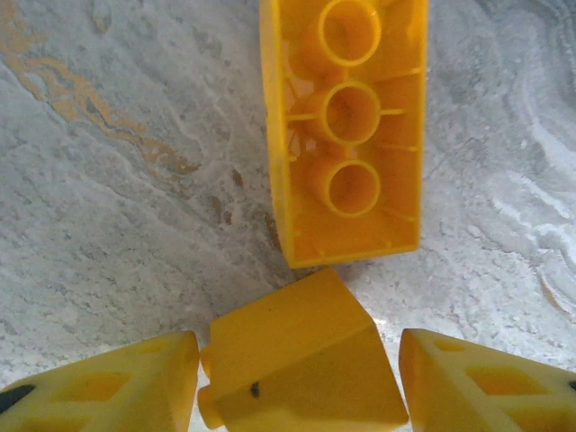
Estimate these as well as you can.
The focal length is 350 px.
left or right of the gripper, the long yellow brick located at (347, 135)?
right
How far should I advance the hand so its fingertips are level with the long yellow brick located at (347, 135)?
0.8 cm
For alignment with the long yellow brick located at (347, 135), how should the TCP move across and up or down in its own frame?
right: 1.1 cm / up: 5.4 cm
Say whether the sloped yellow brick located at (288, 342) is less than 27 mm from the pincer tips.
yes
